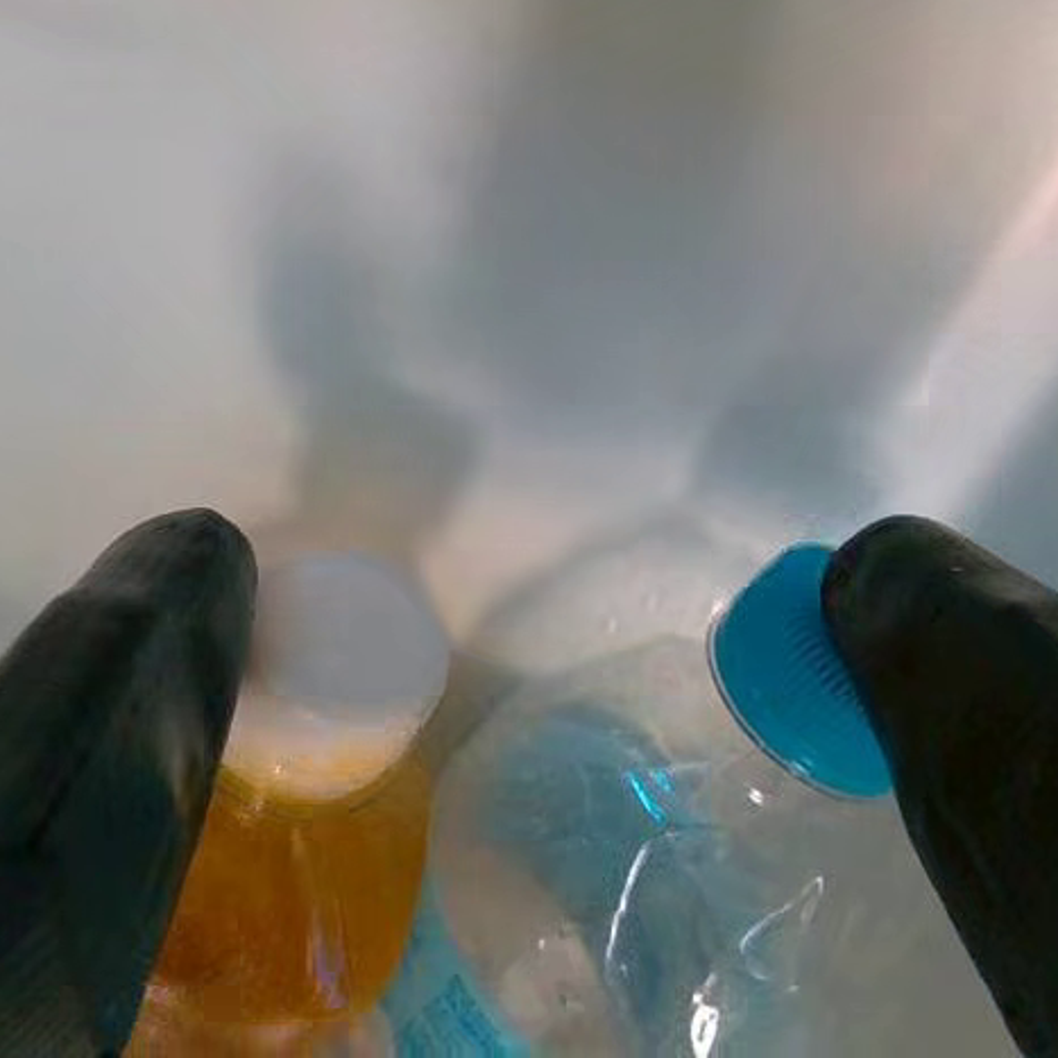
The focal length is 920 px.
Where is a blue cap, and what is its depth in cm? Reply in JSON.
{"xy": [789, 662], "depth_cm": 10.0}
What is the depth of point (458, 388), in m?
0.13
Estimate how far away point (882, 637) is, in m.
0.09
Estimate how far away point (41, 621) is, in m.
0.07
